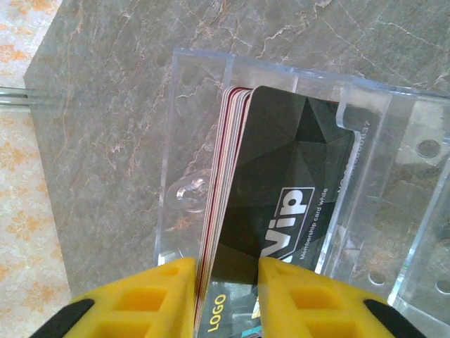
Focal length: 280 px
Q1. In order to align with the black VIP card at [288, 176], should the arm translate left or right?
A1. Right

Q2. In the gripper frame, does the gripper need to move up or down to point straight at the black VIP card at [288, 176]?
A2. Up

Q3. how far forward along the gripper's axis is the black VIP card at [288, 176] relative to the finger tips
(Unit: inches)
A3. ~0.3 in

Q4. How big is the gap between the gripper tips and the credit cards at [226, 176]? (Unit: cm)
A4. ~3.5 cm

